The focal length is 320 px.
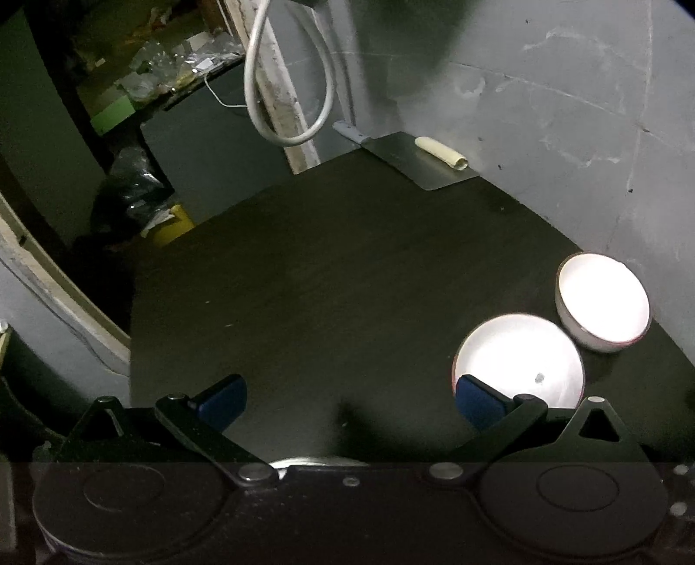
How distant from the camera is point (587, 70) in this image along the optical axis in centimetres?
15.5

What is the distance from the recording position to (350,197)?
0.396 metres

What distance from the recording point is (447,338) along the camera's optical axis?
24.7 cm

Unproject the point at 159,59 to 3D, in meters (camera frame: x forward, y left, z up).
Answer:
(1.146, 1.035, 1.279)

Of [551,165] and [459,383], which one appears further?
[551,165]

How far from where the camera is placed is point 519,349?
0.670 ft

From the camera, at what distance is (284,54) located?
20.36 inches

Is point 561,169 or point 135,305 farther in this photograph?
point 135,305

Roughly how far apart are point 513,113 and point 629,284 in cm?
19.9

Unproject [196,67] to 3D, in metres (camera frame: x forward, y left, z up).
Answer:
(0.828, 0.550, 0.812)

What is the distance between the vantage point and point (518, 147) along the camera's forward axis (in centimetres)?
28.4

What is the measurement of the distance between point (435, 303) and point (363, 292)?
0.066m

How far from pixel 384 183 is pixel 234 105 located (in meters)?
0.760

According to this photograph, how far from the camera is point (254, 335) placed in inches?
11.55

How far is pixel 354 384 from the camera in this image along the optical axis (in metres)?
0.242

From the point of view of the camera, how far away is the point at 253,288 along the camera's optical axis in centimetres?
33.5

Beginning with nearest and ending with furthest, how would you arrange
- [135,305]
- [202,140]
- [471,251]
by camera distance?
[471,251]
[135,305]
[202,140]

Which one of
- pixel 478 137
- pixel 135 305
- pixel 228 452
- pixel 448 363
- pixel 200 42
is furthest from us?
pixel 200 42

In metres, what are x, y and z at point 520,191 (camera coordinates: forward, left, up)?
(0.320, -0.189, 0.122)

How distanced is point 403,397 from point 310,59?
651 mm

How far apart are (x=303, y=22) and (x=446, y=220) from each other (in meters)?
0.518

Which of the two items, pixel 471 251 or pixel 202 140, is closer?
pixel 471 251

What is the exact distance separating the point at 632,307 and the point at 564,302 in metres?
0.066
